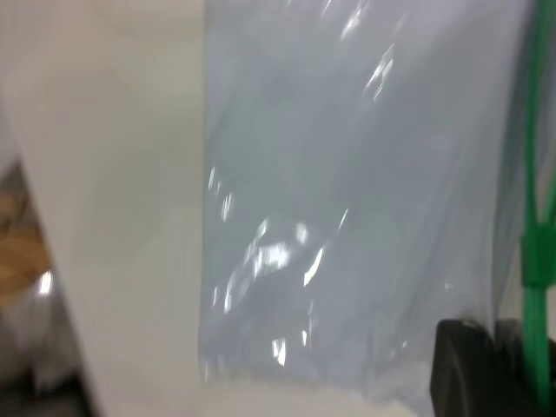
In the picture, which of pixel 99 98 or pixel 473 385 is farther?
pixel 99 98

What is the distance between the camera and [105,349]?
333mm

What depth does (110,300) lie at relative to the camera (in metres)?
0.333

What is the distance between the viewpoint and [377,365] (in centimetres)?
22.0

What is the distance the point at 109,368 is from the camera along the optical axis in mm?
331

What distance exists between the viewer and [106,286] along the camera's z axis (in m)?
0.335

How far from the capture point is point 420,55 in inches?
8.54

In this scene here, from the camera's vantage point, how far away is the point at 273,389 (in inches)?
10.26

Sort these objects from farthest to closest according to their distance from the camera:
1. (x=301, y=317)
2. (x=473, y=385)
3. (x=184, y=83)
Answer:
1. (x=184, y=83)
2. (x=301, y=317)
3. (x=473, y=385)

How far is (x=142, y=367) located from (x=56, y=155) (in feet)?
0.510

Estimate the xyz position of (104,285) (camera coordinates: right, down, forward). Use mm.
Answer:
(-107, 46, 336)

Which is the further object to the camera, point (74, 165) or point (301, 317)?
point (74, 165)

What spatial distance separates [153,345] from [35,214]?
137mm

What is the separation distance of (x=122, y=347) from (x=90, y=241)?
0.234 feet

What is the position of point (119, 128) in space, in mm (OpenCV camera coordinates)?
(-97, -53, 333)

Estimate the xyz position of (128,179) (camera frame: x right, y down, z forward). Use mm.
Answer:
(-90, -21, 328)

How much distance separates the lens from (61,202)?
0.360m

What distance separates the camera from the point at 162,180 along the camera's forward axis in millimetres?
314

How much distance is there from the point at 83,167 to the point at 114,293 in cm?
8.6

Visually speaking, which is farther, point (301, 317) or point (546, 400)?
point (301, 317)

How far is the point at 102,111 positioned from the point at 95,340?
146mm

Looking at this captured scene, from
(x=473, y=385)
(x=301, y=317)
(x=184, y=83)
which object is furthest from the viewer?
(x=184, y=83)

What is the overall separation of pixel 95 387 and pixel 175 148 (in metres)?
0.161
